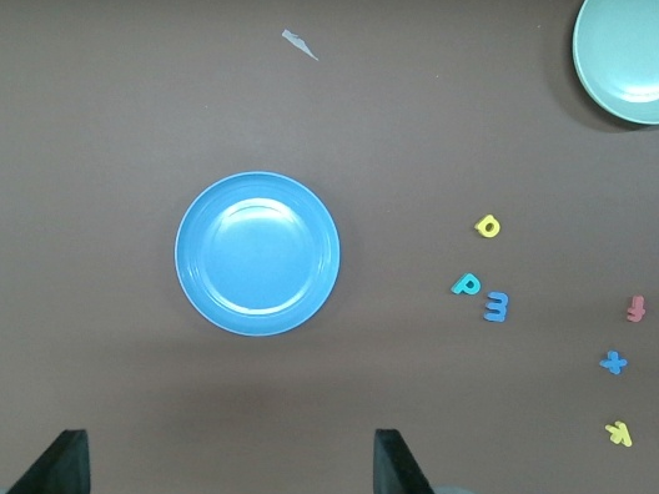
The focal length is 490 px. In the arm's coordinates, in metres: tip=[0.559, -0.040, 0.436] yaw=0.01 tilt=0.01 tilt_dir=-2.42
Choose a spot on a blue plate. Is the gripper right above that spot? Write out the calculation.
Blue plate: pixel (257, 245)
Spot straight below the gripper: (258, 274)
Error right in the image ≈ -0.001 m
Error up in the image ≈ 0.037 m
Image right, in the arm's axes = (cos(yaw), sin(yaw)) = (cos(0.01), sin(0.01)) = (1.000, 0.010)
Image up, in the arm's axes = (-sin(yaw), cos(yaw)) = (-0.010, 1.000)
Move = error right · image right + error up · image up = -0.001 · (1.000, 0.010) + 0.037 · (-0.010, 1.000) = (-0.001, 0.037) m
New position = tip + move = (0.559, -0.040) + (-0.001, 0.037) = (0.558, -0.003) m
Distance to move = √((-0.001)² + 0.037²) = 0.037 m
Lined up (within 0.02 m)? 0.037 ≥ 0.02, so no
